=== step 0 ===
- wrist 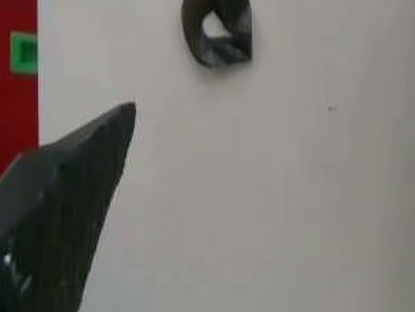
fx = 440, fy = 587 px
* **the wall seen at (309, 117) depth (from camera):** 379 mm.
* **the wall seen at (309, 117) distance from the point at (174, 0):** 142 mm.
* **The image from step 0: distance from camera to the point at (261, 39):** 380 mm.
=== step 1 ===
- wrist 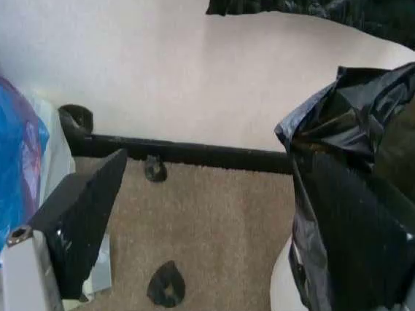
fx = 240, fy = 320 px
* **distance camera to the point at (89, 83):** 427 mm.
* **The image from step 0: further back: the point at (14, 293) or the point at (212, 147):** The point at (212, 147).
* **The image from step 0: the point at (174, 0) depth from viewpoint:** 395 mm.
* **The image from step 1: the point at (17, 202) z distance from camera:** 289 mm.
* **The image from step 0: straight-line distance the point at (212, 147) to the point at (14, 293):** 326 mm.
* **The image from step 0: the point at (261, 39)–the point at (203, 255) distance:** 159 mm.
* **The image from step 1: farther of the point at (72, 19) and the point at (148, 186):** The point at (148, 186).
